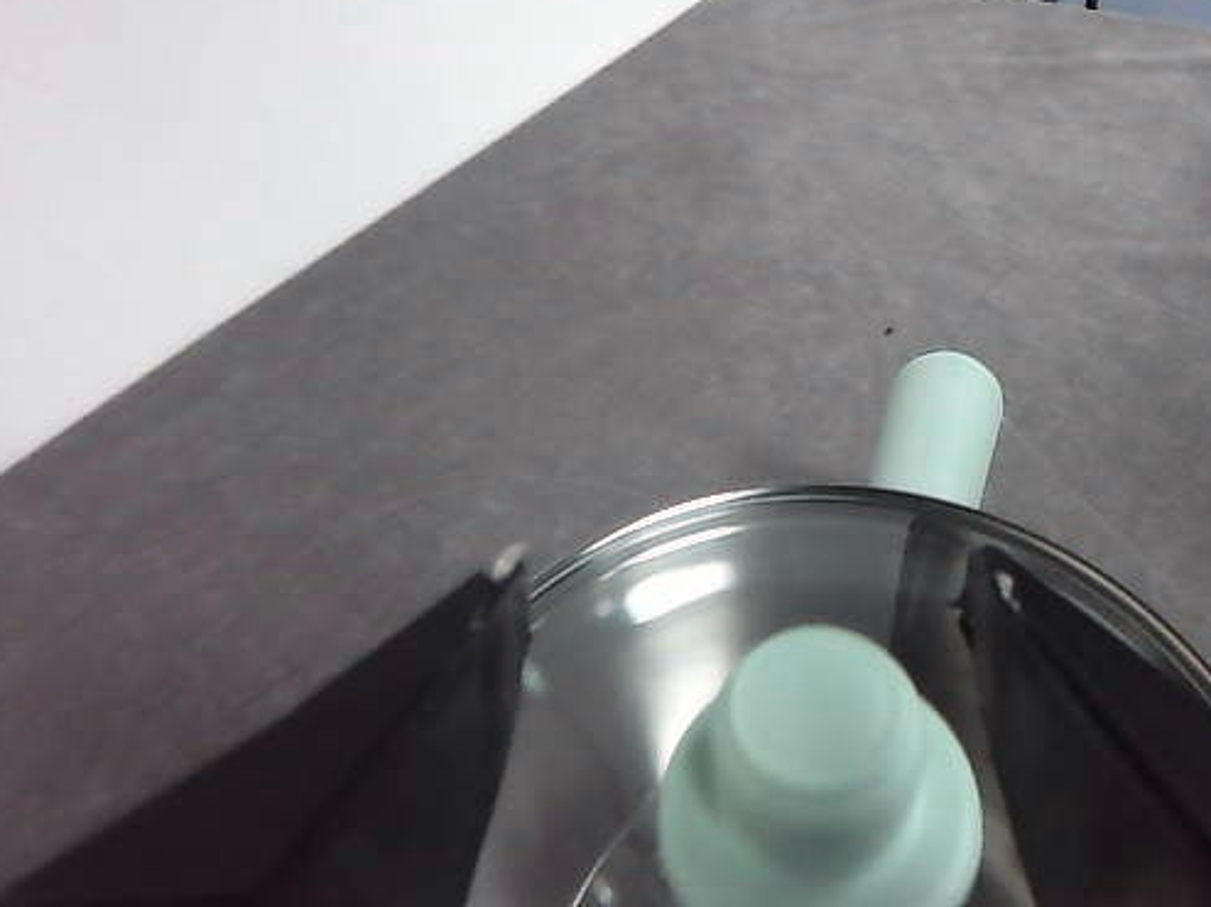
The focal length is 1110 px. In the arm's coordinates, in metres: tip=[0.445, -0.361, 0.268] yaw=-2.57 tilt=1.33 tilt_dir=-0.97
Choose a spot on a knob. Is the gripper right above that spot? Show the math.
Knob: pixel (822, 763)
Going straight down, the gripper lands at: (809, 878)
Gap right in the picture ≈ 0.003 m
Gap up in the picture ≈ 0.010 m
Picture right, in the arm's axes = (cos(yaw), sin(yaw)) = (cos(-2.57), sin(-2.57)) = (-0.841, -0.541)
Picture up, in the arm's axes = (-sin(yaw), cos(yaw)) = (0.541, -0.841)
Move = gap right × picture right + gap up × picture up = 0.003 × (-0.841, -0.541) + 0.010 × (0.541, -0.841) = (0.003, -0.010) m
Target = tip + move = (0.445, -0.361) + (0.003, -0.010) = (0.448, -0.371) m
Distance to move = √(0.003² + (-0.010)²) = 0.010 m
Lined up (within 0.02 m)? 0.010 < 0.02, so yes
